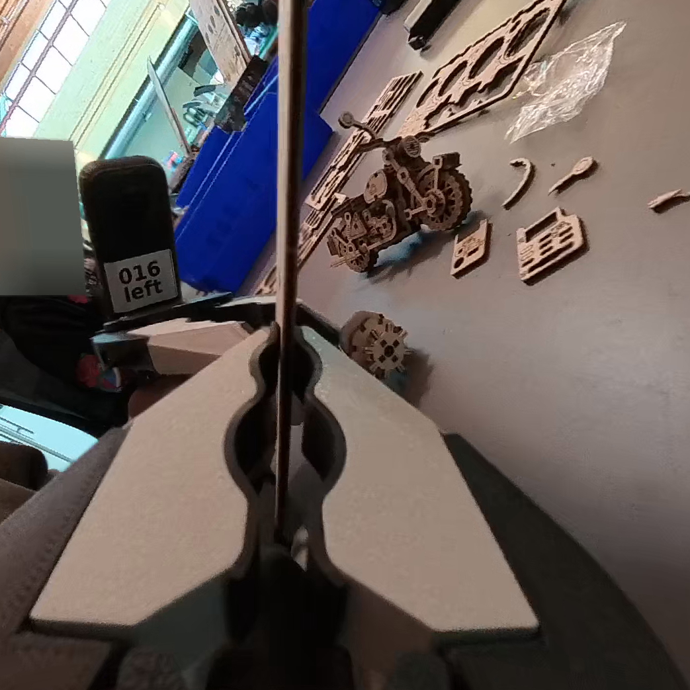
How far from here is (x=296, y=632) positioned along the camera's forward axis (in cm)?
22.4

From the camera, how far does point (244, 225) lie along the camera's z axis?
0.727m

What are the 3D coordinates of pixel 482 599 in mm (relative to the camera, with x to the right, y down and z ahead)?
(17, 32, 67)

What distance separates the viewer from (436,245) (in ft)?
1.100

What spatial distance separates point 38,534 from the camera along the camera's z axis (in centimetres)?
6.9

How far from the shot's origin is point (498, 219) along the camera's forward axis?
296 millimetres

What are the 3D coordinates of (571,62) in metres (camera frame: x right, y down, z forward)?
(0.119, -0.151, 0.314)

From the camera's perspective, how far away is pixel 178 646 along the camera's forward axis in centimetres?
6.3

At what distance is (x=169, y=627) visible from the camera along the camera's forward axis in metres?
0.061

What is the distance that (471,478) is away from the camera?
0.086 m

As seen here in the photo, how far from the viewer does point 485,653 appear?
0.202 ft

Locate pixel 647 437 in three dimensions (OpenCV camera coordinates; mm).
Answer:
(86, 28, 164)
